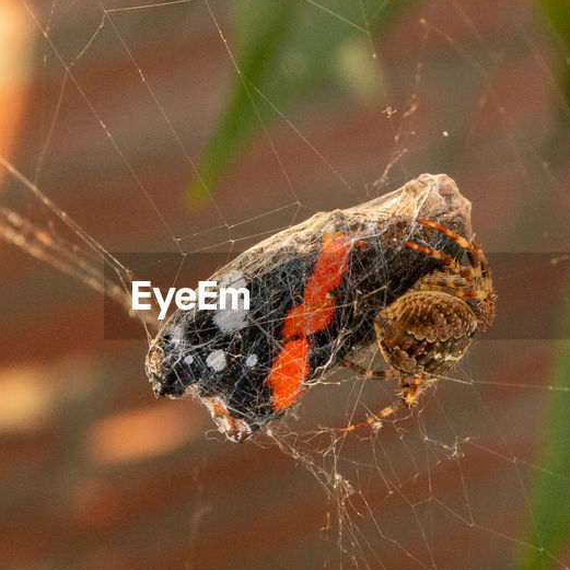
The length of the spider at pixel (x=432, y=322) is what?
around 0.8 in
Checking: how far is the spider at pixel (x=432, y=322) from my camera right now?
around 3.1 in
